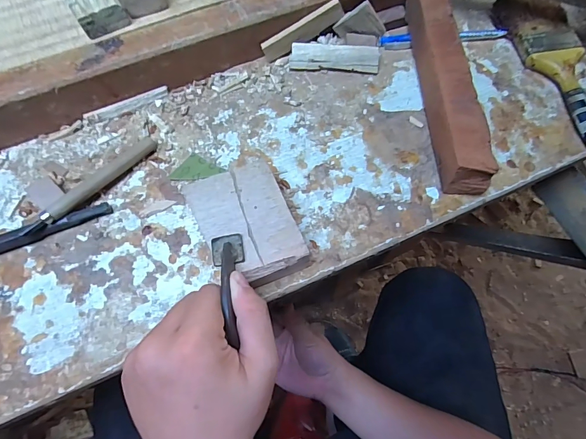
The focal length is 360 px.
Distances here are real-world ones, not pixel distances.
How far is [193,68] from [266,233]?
19.6 centimetres

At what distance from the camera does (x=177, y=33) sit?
13.39 inches

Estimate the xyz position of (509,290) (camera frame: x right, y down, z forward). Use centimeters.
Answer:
(65.2, 21.5, 103.5)

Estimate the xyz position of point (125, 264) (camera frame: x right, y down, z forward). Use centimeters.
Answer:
(-13.5, 3.7, 30.2)

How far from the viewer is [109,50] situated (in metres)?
0.33

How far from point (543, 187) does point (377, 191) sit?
262 mm

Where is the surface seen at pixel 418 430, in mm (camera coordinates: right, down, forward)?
(138, 231, 375)

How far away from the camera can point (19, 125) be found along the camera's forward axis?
34.2cm

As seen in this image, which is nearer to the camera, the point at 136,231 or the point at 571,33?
the point at 136,231

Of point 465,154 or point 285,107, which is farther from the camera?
point 285,107

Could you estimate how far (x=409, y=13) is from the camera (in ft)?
1.26

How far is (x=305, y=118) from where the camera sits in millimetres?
355

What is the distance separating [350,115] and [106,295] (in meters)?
0.27

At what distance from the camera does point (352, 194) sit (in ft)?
1.05

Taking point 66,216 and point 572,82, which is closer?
point 66,216

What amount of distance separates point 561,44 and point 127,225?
1.502ft

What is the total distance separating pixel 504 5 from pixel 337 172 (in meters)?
0.27

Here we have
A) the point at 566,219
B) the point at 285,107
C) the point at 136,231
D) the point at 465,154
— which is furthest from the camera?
the point at 566,219

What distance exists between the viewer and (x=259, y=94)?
0.37 metres

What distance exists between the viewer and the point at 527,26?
0.37 m

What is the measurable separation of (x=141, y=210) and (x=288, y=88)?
182 millimetres

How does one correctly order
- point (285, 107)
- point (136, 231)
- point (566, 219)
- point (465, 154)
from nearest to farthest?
point (465, 154) < point (136, 231) < point (285, 107) < point (566, 219)

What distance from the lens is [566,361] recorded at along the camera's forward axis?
0.94m
